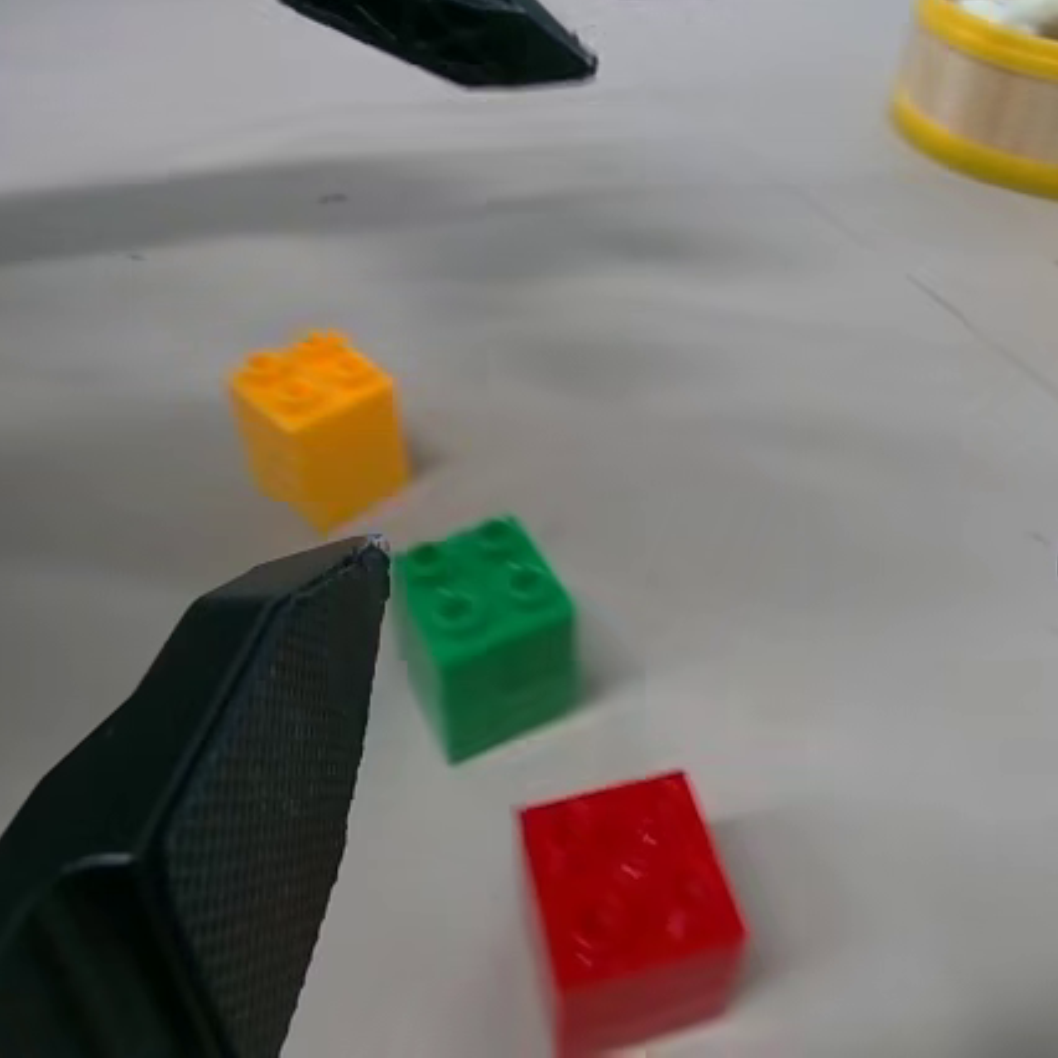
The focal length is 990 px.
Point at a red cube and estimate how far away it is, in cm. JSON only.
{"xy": [629, 905], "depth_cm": 15.2}
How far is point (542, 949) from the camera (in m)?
0.154
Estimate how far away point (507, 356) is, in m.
0.310
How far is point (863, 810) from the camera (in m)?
0.194
